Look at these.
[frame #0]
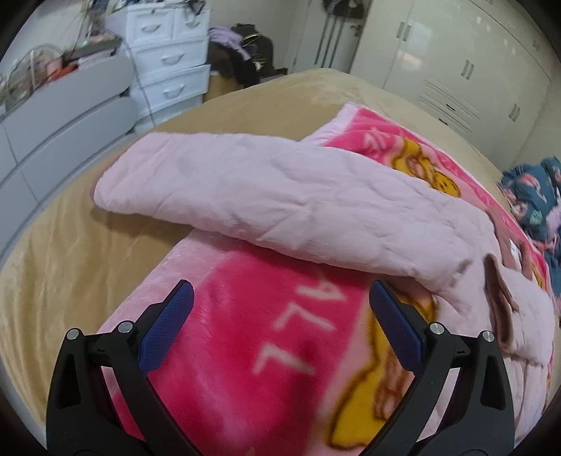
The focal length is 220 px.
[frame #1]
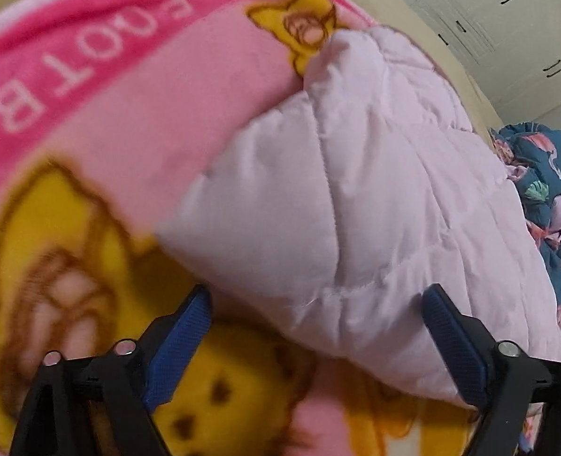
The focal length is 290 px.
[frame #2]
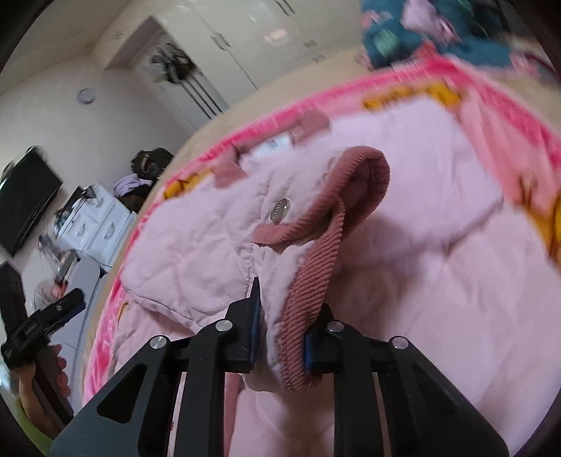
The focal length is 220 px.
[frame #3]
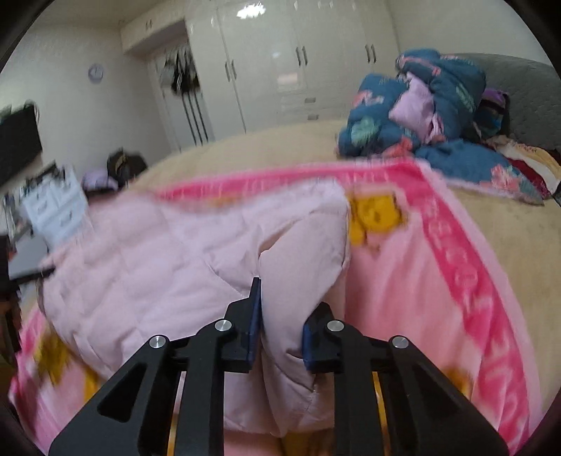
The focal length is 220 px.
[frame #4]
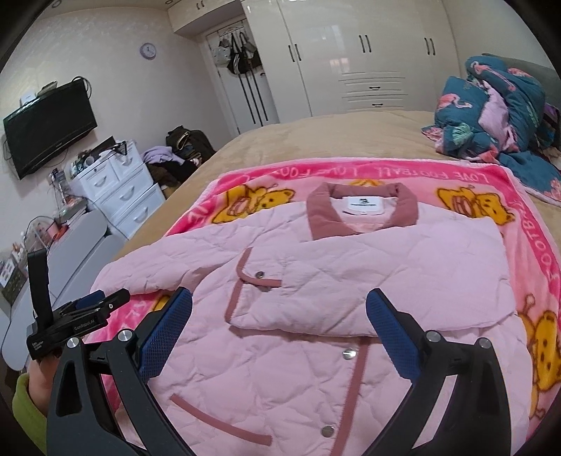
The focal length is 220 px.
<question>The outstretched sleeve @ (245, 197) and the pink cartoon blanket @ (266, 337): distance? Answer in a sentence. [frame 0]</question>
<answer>The Euclidean distance from the outstretched sleeve @ (245, 197) to the pink cartoon blanket @ (266, 337) measures 109 mm.</answer>
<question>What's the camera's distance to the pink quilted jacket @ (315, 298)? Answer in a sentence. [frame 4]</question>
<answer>The pink quilted jacket @ (315, 298) lies at roughly 255 mm from the camera.</answer>
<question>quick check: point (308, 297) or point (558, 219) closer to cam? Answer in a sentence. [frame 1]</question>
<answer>Of point (308, 297) and point (558, 219), the lower depth value goes to point (308, 297).</answer>
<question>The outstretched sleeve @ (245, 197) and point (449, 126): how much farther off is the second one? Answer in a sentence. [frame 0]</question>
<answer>The camera's distance to point (449, 126) is greater than its distance to the outstretched sleeve @ (245, 197) by 1528 mm.</answer>
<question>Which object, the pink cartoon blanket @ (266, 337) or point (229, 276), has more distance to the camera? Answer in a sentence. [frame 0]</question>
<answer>Ranking the pink cartoon blanket @ (266, 337) and point (229, 276) by depth, the farther comes out as point (229, 276).</answer>
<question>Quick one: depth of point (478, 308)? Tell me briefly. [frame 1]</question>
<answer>The distance from the camera to point (478, 308) is 129 mm.</answer>
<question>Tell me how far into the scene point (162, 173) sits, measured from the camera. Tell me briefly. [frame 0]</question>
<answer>The z-distance from the camera to point (162, 173) is 186 mm.</answer>
